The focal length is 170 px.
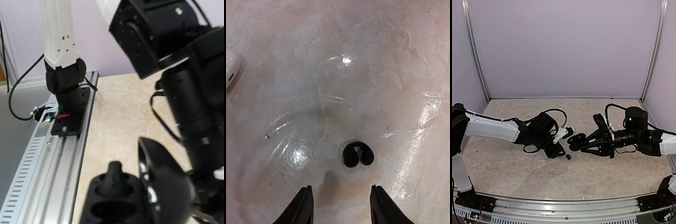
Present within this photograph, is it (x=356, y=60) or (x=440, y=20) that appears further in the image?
(x=440, y=20)

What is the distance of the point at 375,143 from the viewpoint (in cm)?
14.8

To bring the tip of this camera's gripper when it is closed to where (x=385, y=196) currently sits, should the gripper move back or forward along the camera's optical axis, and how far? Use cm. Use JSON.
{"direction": "back", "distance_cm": 1.7}

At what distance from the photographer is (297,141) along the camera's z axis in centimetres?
14.7

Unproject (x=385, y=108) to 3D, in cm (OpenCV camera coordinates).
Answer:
(4.6, -0.3, 15.6)

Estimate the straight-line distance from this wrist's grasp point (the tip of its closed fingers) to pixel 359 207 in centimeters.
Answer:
5.8

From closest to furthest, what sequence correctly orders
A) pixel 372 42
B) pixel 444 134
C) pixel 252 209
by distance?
pixel 252 209 < pixel 444 134 < pixel 372 42

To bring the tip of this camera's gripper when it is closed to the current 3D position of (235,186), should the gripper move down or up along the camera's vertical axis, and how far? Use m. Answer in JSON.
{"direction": "down", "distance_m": 0.025}

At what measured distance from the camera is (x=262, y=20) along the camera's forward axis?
6.98 inches

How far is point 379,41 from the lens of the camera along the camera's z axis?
173 millimetres

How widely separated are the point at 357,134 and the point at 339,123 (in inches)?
0.78

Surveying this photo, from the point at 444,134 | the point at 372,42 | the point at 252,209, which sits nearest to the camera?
the point at 252,209

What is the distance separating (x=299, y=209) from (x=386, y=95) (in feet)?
0.421

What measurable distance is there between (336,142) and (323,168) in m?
0.027

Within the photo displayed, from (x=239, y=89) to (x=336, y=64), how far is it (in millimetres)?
108

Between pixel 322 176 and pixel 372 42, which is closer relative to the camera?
pixel 322 176

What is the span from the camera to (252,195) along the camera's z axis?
0.133m

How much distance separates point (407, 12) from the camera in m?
0.187

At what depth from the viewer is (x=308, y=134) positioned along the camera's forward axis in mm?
148

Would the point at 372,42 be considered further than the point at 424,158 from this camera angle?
Yes

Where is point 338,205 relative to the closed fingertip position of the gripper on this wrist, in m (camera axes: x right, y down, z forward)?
(-0.002, 0.035, 0.041)

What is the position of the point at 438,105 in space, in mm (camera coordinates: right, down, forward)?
(111, -7, 158)

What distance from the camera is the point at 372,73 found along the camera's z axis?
0.163m

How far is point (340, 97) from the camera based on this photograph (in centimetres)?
15.7

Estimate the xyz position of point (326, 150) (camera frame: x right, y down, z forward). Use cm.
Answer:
(-1.0, 3.5, 14.6)

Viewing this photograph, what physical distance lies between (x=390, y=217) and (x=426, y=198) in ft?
0.360
